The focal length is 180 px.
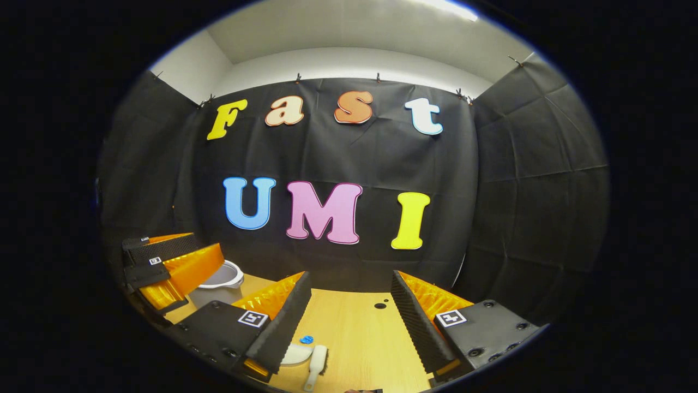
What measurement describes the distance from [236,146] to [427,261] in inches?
51.01

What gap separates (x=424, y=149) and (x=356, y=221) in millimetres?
531

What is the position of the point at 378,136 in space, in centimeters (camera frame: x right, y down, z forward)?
(14.1, -35.9, 80.1)

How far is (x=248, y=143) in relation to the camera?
83.1cm

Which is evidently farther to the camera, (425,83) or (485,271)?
(425,83)

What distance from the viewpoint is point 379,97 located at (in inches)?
32.92

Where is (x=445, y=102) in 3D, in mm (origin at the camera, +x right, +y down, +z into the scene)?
(602, -708, 815)

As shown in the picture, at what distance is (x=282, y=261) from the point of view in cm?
80.7

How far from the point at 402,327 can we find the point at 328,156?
2.966 ft

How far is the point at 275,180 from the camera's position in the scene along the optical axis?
82.0 cm

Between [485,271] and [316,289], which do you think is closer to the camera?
[485,271]

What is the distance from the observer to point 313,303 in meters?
0.643

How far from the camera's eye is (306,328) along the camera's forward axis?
0.440 metres

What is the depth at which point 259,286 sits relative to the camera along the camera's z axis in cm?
69.5

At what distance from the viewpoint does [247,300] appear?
7.8cm

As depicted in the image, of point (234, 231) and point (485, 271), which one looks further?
point (234, 231)

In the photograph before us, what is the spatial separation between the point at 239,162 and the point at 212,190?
0.896 ft

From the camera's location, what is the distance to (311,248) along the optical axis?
2.626 ft

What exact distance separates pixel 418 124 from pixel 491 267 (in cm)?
90.2

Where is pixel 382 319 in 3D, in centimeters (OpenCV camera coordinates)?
(13.1, 54.6, 54.8)

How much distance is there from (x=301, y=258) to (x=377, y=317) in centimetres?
48.2
